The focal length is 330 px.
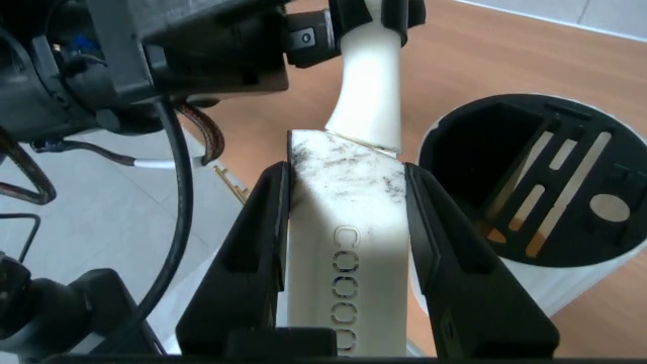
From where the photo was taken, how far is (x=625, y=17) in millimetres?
541

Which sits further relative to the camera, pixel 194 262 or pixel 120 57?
pixel 194 262

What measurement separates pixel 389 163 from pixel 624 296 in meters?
0.392

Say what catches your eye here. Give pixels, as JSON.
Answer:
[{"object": "spatula", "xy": [348, 243]}]

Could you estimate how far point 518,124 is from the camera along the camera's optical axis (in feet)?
0.846

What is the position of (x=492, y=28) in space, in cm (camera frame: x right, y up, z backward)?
(34.7, 31.0, -66.7)

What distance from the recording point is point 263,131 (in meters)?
0.631

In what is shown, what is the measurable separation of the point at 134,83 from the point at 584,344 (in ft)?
1.462

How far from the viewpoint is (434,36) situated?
693mm

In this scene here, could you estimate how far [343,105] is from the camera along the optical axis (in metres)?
0.134

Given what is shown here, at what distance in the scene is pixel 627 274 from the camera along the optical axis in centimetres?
36.0

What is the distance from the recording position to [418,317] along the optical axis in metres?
0.371

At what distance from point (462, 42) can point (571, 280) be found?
0.588 meters

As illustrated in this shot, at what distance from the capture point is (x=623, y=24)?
1.815ft

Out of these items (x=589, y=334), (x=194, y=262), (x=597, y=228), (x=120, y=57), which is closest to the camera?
(x=120, y=57)

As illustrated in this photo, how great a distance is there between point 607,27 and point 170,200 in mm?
1222

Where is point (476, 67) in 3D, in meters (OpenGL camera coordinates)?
(0.287, 0.211, -0.609)

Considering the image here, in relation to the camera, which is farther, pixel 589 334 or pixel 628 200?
pixel 589 334
